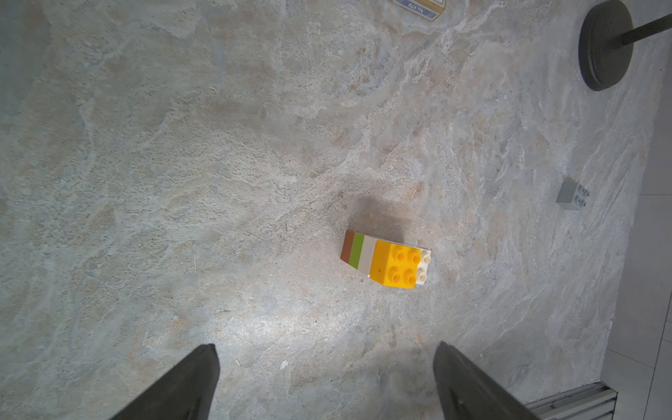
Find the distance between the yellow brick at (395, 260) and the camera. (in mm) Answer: 179 mm
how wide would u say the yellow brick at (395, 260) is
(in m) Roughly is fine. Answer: 0.04 m
